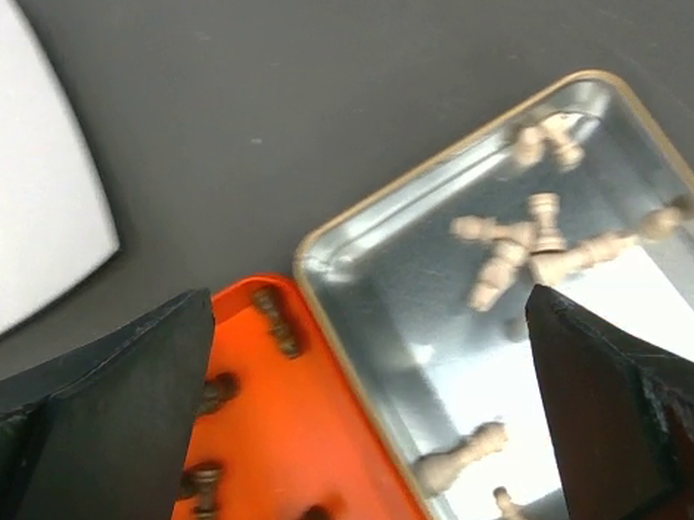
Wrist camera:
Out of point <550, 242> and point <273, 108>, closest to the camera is point <550, 242>.
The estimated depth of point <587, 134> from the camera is 12.4 inches.
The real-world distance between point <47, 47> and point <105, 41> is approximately 1.8 inches.
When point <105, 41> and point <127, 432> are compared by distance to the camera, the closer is point <127, 432>.
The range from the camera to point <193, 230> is 14.1 inches.
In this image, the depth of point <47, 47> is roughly 15.8 inches.
